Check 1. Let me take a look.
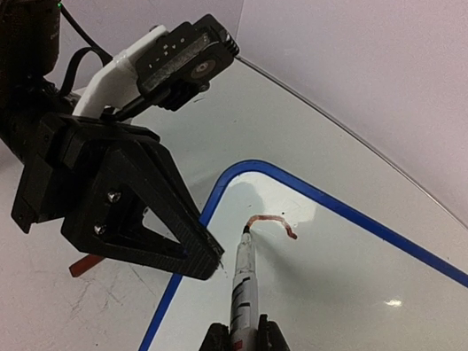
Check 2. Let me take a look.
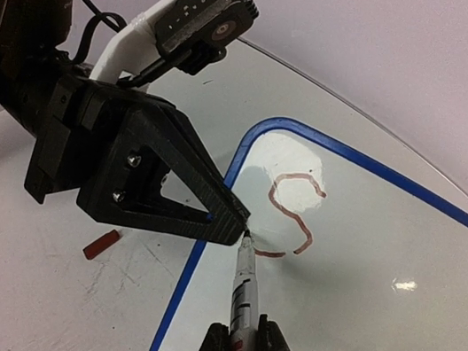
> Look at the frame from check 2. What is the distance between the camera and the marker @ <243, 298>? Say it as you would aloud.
Ten centimetres
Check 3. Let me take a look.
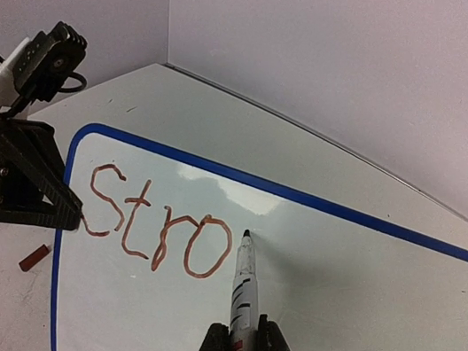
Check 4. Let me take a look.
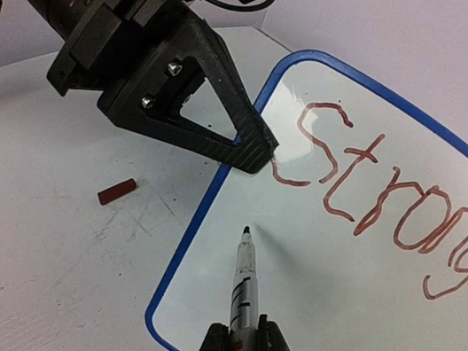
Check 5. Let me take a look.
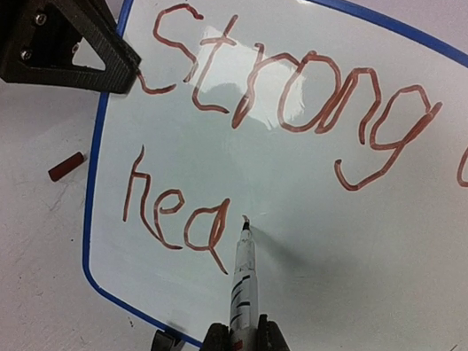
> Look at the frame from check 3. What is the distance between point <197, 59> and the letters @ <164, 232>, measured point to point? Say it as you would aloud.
Sixty-six centimetres
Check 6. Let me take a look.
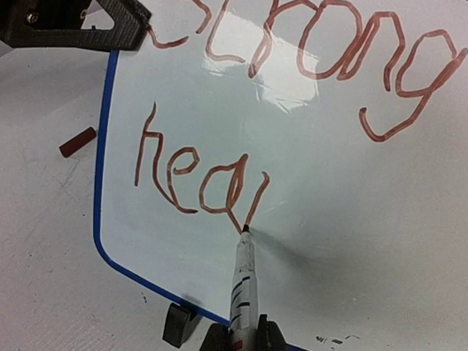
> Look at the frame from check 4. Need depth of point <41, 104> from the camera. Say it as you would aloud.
Thirty-five centimetres
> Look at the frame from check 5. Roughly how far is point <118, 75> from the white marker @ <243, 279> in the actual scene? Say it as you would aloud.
Eleven centimetres
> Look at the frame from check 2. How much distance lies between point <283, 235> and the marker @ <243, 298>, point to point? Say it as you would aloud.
Four centimetres
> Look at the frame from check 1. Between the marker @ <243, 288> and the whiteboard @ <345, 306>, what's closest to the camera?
The marker
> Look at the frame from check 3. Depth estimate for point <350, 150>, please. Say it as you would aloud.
Fifty-eight centimetres
